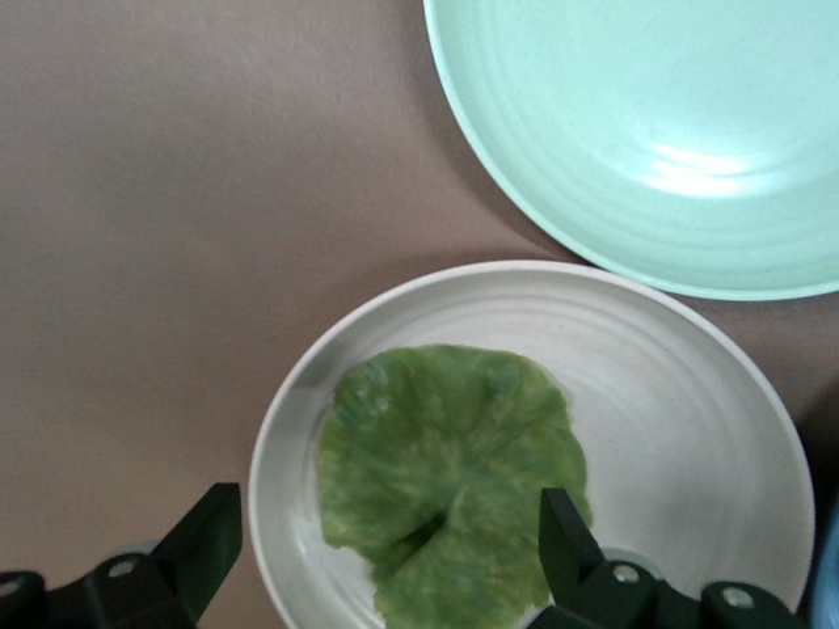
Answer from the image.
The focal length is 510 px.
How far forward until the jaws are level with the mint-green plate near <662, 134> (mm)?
11 mm.

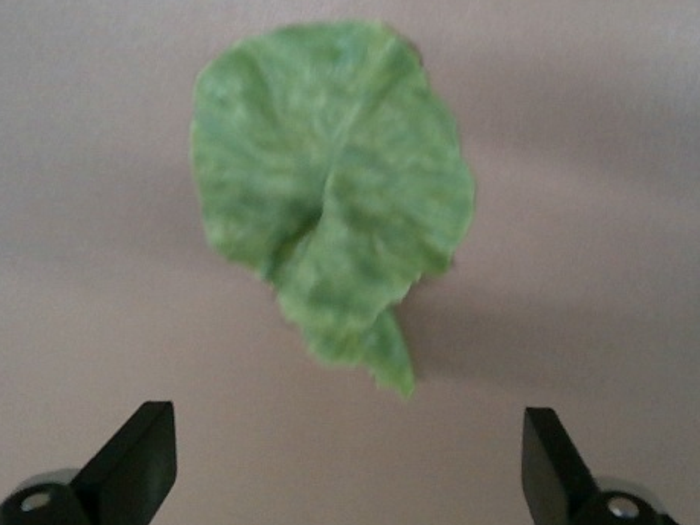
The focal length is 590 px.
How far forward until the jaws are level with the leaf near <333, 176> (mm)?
68 mm.

